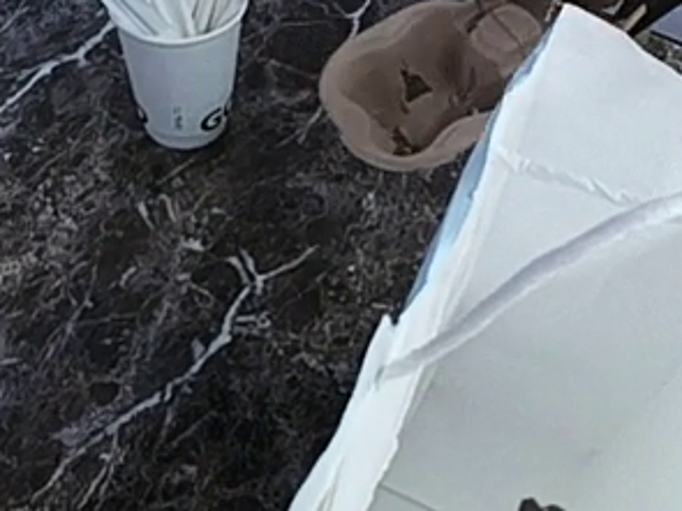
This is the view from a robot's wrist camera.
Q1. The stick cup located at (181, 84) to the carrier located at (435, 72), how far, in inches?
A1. 6 inches

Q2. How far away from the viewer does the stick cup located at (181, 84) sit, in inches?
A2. 19 inches

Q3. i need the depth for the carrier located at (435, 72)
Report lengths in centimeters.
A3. 45 centimeters

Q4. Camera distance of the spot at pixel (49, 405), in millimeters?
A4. 424 millimeters

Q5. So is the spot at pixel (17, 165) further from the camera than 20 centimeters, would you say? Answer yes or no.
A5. yes

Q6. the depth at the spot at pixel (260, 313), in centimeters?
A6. 48 centimeters

